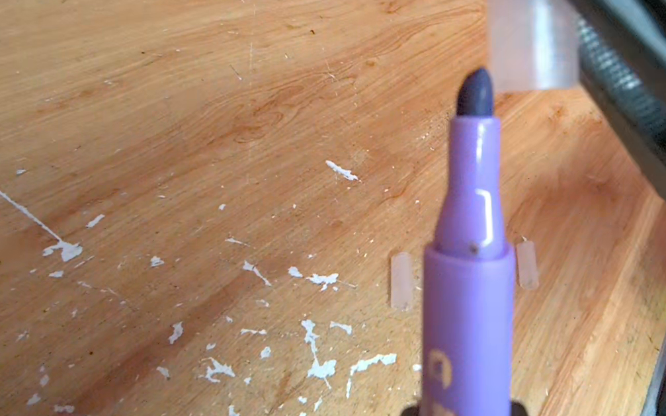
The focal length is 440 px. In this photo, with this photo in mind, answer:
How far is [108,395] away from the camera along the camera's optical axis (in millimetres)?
272

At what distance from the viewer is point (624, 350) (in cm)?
32.8

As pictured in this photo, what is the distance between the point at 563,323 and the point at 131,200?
0.321m

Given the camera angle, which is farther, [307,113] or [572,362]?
[307,113]

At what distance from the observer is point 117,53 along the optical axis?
39.2 centimetres

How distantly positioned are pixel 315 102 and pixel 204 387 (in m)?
0.226

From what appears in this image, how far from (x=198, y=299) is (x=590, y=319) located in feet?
0.963

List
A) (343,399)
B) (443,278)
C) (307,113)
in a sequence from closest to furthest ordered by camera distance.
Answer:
(443,278), (343,399), (307,113)

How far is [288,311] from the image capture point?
0.307 metres

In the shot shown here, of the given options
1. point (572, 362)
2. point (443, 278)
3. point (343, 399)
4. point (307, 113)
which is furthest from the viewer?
point (307, 113)

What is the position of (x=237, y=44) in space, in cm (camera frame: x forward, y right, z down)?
(42.5, -7.9, -13.7)

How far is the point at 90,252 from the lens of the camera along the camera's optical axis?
31.0cm

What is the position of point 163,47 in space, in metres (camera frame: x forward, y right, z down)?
(0.405, -0.131, -0.124)

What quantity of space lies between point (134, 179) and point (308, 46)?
19.5 cm

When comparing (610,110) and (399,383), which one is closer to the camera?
(610,110)

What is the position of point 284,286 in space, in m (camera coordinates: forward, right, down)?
(0.316, -0.028, 0.047)

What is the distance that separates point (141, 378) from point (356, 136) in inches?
8.59

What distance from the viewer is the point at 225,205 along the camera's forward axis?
340mm

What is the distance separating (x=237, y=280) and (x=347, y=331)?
0.251 ft

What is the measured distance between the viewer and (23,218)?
315 millimetres

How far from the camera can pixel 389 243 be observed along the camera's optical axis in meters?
0.345

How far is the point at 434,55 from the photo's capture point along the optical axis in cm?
48.0

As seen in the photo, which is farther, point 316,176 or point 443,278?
point 316,176
